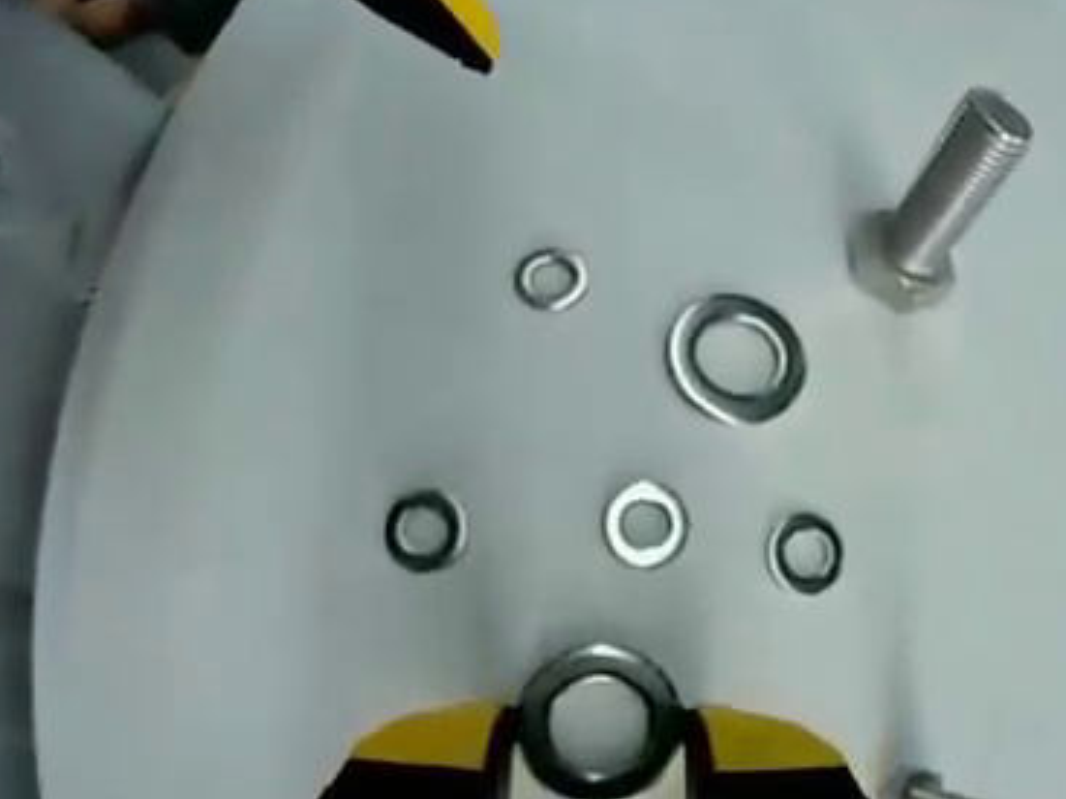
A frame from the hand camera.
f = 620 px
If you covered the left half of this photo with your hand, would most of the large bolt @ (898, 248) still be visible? yes
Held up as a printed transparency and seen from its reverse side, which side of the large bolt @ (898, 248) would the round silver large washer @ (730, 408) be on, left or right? right
